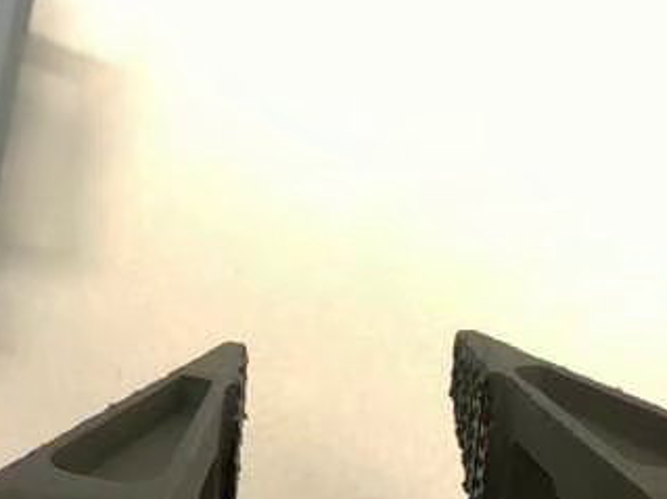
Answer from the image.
Is the gap between the camera and the spot at pixel 448,92 smaller than 11 in? Reply YES or NO. NO.
Distance, the spot at pixel 389,180 to the spot at pixel 287,149? Use a full sentence. Between the spot at pixel 389,180 and the spot at pixel 287,149, the distance is 2.2 in.
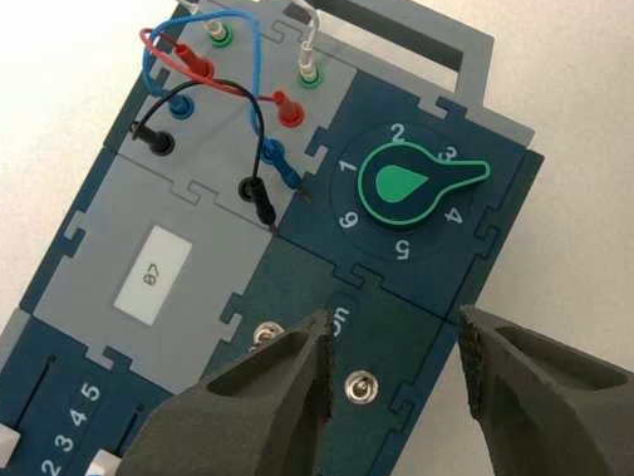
Is the gap between the camera and the box at 206,253 smaller than 5 in? Reply YES or NO. NO.
Distance, the spot at pixel 488,245 to the box at 206,253? Use a full sentence. Between the spot at pixel 488,245 and the box at 206,253, the distance is 5.9 in.
